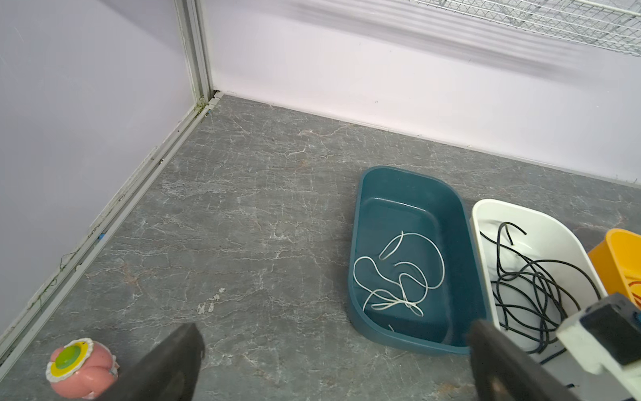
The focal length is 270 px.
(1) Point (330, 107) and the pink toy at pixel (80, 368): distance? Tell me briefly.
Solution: That's roughly 0.566 metres.
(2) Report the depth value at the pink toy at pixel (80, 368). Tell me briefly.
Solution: About 0.240 metres from the camera.
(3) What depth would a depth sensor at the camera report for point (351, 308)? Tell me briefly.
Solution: 0.302 metres.
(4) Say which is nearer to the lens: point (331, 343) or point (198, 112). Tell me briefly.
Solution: Closer: point (331, 343)
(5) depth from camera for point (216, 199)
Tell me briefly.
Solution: About 0.432 metres from the camera.
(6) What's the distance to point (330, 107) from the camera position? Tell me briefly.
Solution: 0.632 metres or so.
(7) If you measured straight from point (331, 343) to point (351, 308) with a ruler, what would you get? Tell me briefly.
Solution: Straight line: 0.057 metres.
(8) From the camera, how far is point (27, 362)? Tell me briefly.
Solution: Roughly 0.282 metres.
